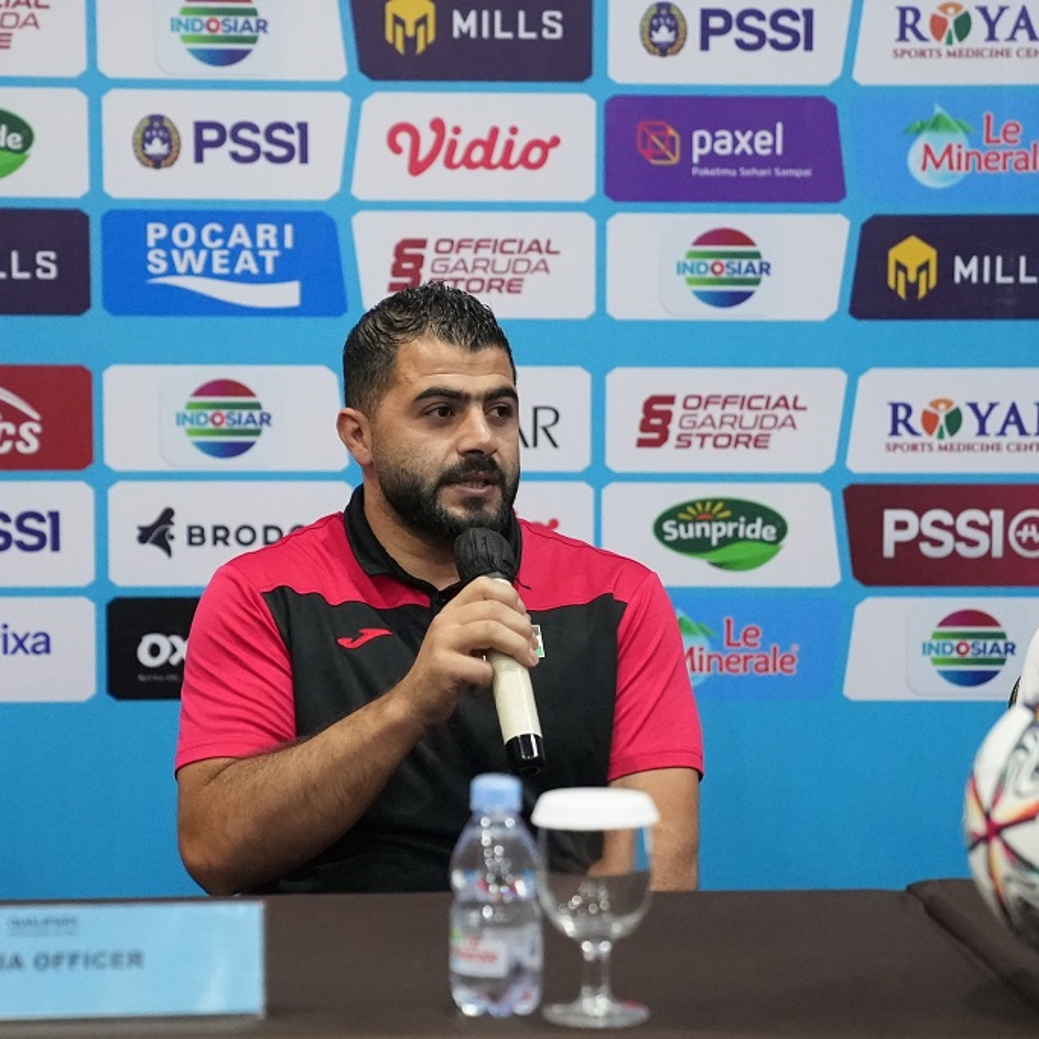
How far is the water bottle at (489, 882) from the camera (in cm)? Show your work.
Edges: (496, 774), (496, 1017)
True size ~ 17.0 cm
Size in pixels = 1017 - 774 = 243 px
Focal length ~ 3020 px
Distance from the camera = focal length * true size / size in pixels = 3020 * 17.0 / 243 = 211.3 cm
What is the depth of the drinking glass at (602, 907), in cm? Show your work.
Edges: (591, 787), (591, 1029)
True size ~ 16.7 cm
Size in pixels = 1029 - 787 = 242 px
Distance from the camera = focal length * true size / size in pixels = 3020 * 16.7 / 242 = 208.4 cm
